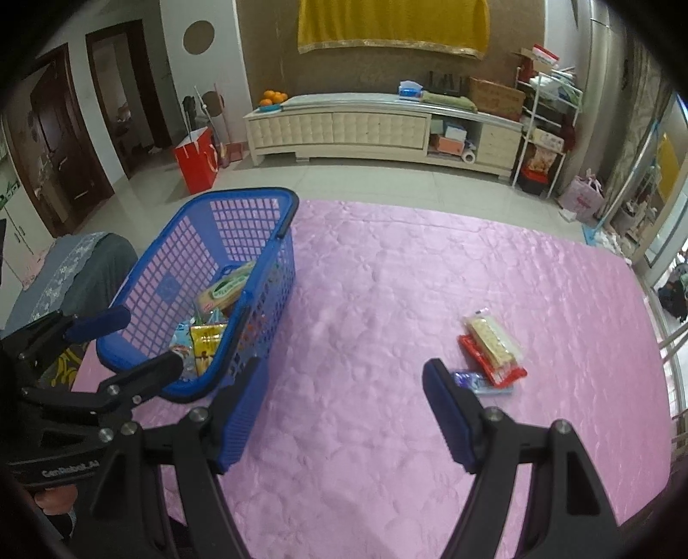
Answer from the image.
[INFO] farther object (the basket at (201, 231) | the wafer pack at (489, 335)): basket
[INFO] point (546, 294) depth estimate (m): 0.339
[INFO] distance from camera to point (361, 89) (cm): 137.9
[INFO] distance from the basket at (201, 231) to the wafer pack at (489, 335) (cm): 41.9
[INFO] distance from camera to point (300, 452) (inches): 9.3
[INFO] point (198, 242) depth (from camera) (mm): 342
